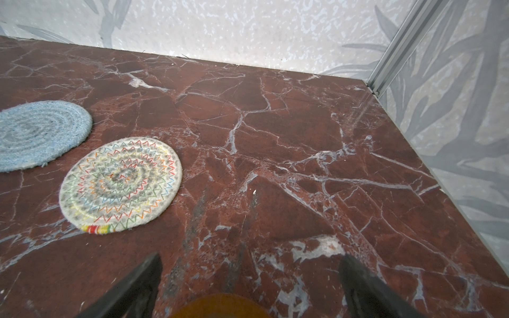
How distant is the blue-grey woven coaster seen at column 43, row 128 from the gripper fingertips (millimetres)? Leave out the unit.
275
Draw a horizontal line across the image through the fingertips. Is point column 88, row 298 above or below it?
below
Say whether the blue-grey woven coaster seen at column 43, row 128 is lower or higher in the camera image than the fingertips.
higher
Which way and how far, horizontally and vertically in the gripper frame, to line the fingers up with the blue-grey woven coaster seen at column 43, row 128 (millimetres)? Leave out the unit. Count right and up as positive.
-234, 25
